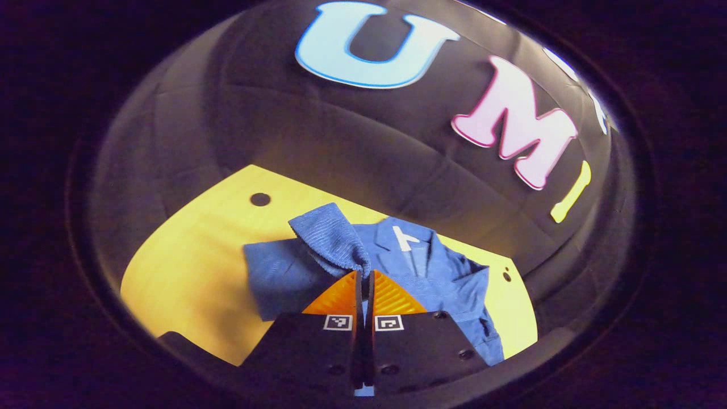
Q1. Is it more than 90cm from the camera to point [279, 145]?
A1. no

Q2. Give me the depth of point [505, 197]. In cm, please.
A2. 41.3cm

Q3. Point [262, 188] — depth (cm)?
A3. 46.4cm

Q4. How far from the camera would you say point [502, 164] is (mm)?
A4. 345mm

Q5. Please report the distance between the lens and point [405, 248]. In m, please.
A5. 0.419m

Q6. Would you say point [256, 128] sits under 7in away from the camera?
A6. no

